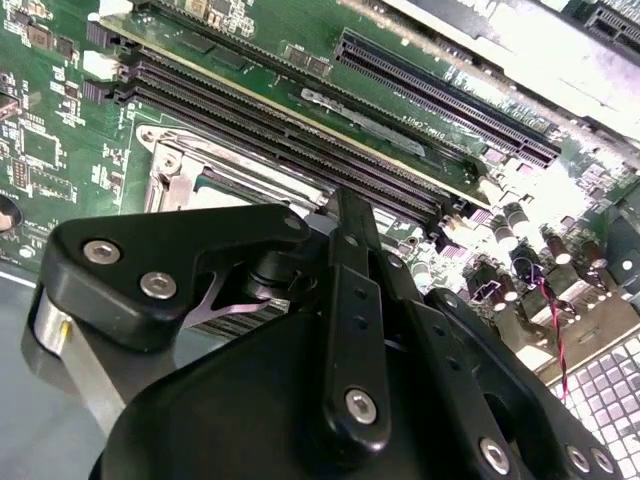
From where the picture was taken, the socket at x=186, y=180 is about 17.2 centimeters away.
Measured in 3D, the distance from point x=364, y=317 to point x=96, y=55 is 12.6 centimeters.
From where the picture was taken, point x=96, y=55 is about 13.3 centimeters away.
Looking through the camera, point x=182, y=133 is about 16.6 centimeters away.
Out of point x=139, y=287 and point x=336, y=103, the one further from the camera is point x=336, y=103.
